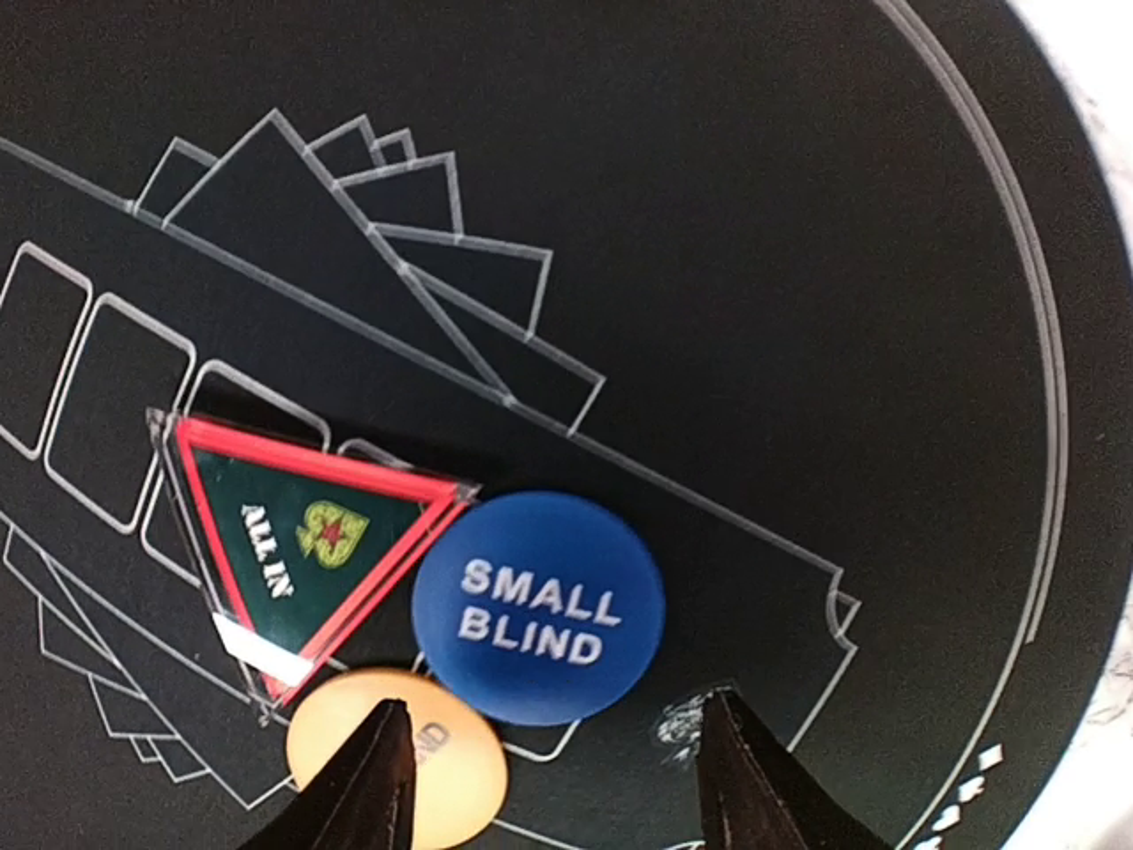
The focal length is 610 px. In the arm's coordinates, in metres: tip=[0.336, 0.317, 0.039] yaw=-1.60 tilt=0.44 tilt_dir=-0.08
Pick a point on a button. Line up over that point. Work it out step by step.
Button: pixel (537, 594)
Spot straight below the gripper: (555, 683)
Offset right in the image ≈ -0.003 m
Offset up in the image ≈ 0.020 m
Image right, in the arm's axes = (cos(yaw), sin(yaw)) = (cos(-1.60), sin(-1.60)) = (-0.029, -1.000)
Image up, in the arm's axes = (-sin(yaw), cos(yaw)) = (1.000, -0.029)
Move = offset right × image right + offset up × image up = -0.003 × (-0.029, -1.000) + 0.020 × (1.000, -0.029) = (0.020, 0.002) m
New position = tip + move = (0.336, 0.317) + (0.020, 0.002) = (0.356, 0.319) m
Length of the move = √(0.020² + 0.002²) = 0.02010 m
Lined up before moving (within 0.02 m)? 0.02010 ≥ 0.02, so no
